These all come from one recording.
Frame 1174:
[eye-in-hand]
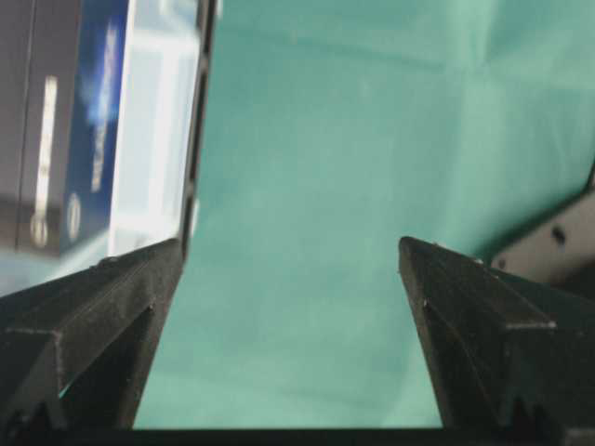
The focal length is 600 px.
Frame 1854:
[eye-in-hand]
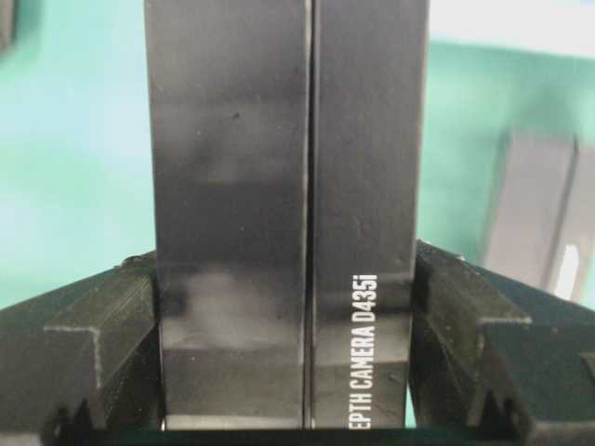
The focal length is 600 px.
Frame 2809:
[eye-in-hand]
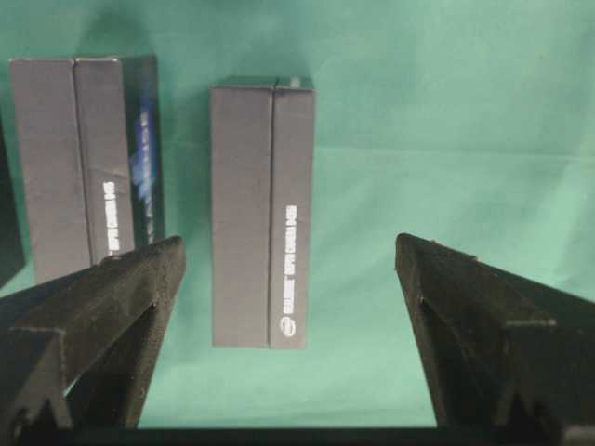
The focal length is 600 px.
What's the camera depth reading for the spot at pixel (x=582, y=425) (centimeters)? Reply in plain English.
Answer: The z-distance from the camera to the spot at pixel (x=582, y=425) is 7.8cm.
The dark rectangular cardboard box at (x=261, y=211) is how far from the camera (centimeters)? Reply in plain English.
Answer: In this image, the depth of the dark rectangular cardboard box at (x=261, y=211) is roughly 31.5cm.
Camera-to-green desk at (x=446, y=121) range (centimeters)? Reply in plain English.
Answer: The estimated depth of the green desk at (x=446, y=121) from the camera is 39.1cm.
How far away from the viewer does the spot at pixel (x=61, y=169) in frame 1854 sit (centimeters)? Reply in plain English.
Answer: The spot at pixel (x=61, y=169) in frame 1854 lies at roughly 48.4cm from the camera.
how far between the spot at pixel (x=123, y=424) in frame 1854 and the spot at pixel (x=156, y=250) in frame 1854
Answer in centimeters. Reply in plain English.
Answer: A straight line from the spot at pixel (x=123, y=424) in frame 1854 to the spot at pixel (x=156, y=250) in frame 1854 would be 3.4cm long.
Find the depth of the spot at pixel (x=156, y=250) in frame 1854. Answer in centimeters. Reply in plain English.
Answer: The spot at pixel (x=156, y=250) in frame 1854 appears at a camera distance of 11.7cm.
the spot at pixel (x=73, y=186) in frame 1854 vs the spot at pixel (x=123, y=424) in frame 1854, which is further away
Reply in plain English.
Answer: Of the pair the spot at pixel (x=73, y=186) in frame 1854 and the spot at pixel (x=123, y=424) in frame 1854, the one farther out is the spot at pixel (x=73, y=186) in frame 1854.
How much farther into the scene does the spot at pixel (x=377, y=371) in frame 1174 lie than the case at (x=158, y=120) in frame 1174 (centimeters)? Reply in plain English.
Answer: Subtracting the depth of the case at (x=158, y=120) in frame 1174 from that of the spot at pixel (x=377, y=371) in frame 1174 gives 20.0cm.
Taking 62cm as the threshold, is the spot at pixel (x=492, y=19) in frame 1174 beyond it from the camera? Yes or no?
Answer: no
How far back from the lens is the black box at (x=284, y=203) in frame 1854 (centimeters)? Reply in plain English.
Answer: In camera coordinates, the black box at (x=284, y=203) in frame 1854 has a depth of 11.2cm.
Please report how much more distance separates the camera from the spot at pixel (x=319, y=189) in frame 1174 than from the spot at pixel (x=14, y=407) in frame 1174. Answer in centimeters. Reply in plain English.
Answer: The spot at pixel (x=319, y=189) in frame 1174 is farther from the camera than the spot at pixel (x=14, y=407) in frame 1174 by 32.2cm.
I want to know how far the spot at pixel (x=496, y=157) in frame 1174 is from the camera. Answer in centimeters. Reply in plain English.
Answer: The spot at pixel (x=496, y=157) in frame 1174 sits 39.4cm from the camera.
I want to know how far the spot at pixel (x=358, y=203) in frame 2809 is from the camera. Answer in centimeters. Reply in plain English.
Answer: The estimated depth of the spot at pixel (x=358, y=203) in frame 2809 from the camera is 40.7cm.
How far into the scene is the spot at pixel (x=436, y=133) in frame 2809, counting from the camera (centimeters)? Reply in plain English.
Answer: The image puts the spot at pixel (x=436, y=133) in frame 2809 at a depth of 39.3cm.
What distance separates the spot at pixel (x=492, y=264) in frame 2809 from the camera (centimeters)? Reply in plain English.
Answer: By my estimate, the spot at pixel (x=492, y=264) in frame 2809 is 42.1cm from the camera.
